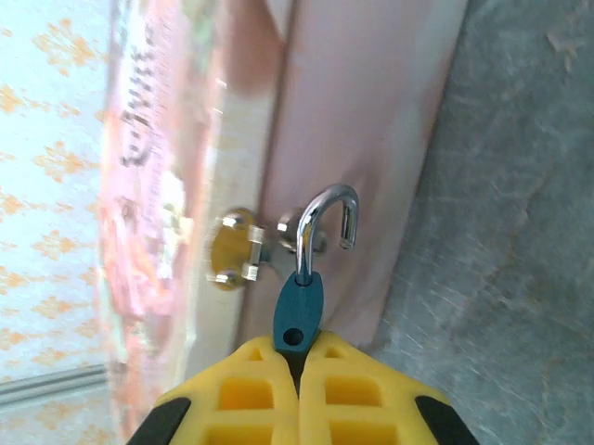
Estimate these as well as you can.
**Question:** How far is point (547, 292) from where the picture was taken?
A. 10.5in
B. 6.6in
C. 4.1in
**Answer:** C. 4.1in

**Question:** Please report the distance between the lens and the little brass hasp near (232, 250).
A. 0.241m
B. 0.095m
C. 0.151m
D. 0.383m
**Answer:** B. 0.095m

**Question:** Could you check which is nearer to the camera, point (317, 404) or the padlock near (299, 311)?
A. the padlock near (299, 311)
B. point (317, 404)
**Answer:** B. point (317, 404)

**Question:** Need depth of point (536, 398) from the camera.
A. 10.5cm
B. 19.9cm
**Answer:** A. 10.5cm

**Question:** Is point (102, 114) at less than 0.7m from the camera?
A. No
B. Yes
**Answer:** B. Yes

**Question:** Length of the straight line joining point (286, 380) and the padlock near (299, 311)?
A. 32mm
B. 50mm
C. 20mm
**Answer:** C. 20mm

